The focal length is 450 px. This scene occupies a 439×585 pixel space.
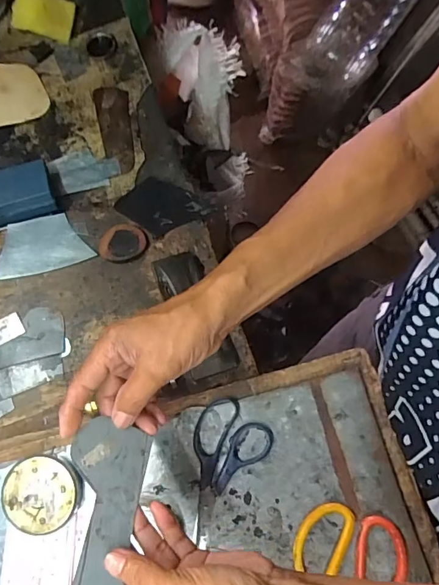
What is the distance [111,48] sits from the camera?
67.2cm

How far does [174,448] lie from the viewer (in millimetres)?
451

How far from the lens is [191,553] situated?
31.8cm

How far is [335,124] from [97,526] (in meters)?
1.507

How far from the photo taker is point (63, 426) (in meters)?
0.315

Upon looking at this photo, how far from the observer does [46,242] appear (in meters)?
0.548

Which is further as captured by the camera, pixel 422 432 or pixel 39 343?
pixel 39 343

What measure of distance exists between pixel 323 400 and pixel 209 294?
210 mm

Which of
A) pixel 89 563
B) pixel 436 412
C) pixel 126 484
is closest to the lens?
pixel 89 563

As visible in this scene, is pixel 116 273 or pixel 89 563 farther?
pixel 116 273

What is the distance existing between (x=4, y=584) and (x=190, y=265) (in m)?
0.399

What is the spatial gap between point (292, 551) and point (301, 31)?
1598 mm

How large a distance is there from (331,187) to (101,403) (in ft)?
0.830

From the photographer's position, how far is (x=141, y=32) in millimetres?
764

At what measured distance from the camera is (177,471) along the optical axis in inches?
17.59

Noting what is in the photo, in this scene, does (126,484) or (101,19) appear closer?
(126,484)

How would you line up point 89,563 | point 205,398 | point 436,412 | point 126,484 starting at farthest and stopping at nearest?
point 205,398 → point 436,412 → point 126,484 → point 89,563

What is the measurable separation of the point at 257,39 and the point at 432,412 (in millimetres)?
1640

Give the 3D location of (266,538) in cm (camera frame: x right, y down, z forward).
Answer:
(4.6, 24.9, 43.3)

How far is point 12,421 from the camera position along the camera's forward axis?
47.6 centimetres

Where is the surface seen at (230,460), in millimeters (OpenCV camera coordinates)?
(9, 173, 442)

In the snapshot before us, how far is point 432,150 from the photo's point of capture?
38.1 centimetres

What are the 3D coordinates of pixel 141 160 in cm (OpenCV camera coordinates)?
(-10.9, -17.4, 61.9)
